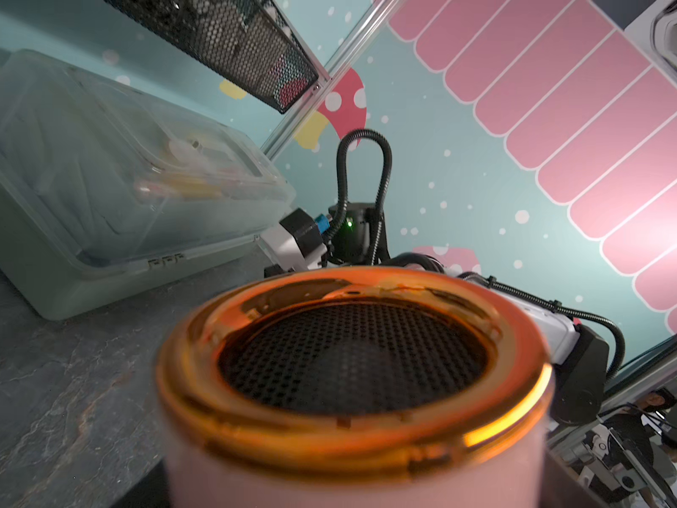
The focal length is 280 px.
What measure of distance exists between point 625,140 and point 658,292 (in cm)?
32.6

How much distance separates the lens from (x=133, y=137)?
32.3 centimetres

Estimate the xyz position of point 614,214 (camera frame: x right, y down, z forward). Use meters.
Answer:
(0.622, -0.084, 0.597)

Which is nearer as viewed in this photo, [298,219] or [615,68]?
[298,219]

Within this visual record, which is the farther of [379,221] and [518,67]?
[518,67]

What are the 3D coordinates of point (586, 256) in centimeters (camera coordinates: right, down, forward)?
(57.9, 0.6, 62.4)

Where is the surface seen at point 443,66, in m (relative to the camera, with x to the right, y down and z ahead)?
(0.260, -0.432, 0.670)

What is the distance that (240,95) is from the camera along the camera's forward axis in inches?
24.40

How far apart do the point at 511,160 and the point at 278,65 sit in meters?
0.56

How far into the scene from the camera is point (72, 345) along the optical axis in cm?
35.5

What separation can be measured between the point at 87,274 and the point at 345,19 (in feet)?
2.29

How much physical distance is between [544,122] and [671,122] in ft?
0.79

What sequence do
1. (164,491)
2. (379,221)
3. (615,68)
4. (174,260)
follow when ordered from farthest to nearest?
(615,68)
(174,260)
(379,221)
(164,491)

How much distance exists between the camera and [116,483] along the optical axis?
0.30 metres

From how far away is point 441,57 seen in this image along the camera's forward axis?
669mm

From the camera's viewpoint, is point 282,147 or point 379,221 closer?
point 379,221

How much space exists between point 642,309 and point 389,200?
24.52 inches

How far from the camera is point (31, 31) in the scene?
33.8cm

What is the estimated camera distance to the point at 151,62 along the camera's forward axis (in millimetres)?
448

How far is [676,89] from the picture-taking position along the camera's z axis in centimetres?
53.8

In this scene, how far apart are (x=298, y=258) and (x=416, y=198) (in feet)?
1.80

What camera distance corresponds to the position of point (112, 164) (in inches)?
11.47

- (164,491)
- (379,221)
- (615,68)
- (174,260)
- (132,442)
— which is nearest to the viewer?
(164,491)
